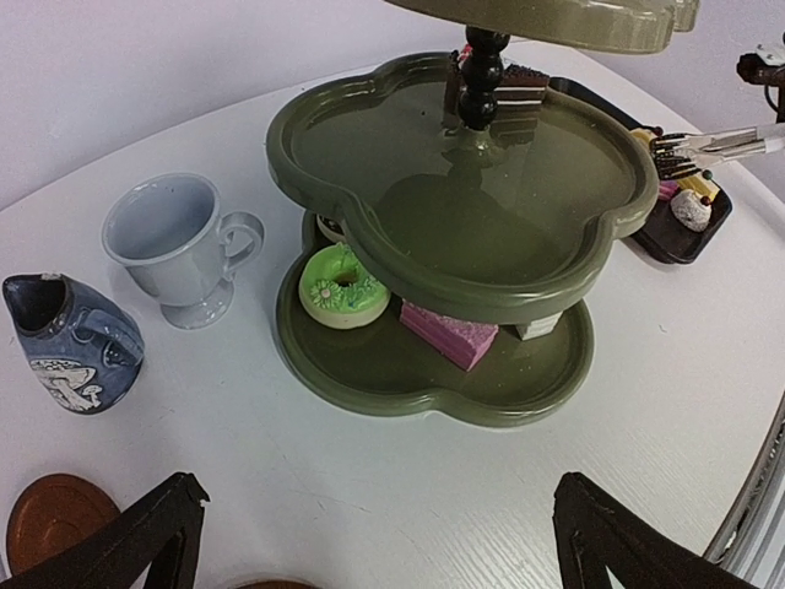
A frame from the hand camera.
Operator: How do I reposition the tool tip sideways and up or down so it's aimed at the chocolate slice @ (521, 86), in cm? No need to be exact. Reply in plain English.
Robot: Go 10 centimeters right and 10 centimeters up.
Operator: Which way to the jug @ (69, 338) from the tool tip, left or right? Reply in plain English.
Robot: Left, no doubt.
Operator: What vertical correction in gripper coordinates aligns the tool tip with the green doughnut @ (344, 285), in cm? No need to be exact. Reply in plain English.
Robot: Go 5 centimeters down.
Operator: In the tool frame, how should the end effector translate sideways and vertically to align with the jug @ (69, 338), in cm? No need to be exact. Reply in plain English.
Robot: You'd move 20 centimeters left and 3 centimeters down.
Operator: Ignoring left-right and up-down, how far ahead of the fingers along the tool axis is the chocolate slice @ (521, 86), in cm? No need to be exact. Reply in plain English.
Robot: 23 centimeters along the approach axis.
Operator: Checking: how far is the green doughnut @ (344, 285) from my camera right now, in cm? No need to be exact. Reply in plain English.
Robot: Around 32 centimeters.
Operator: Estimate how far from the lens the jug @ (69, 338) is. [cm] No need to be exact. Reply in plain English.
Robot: Roughly 22 centimeters from the viewpoint.
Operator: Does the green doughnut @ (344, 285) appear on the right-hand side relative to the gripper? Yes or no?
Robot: No.
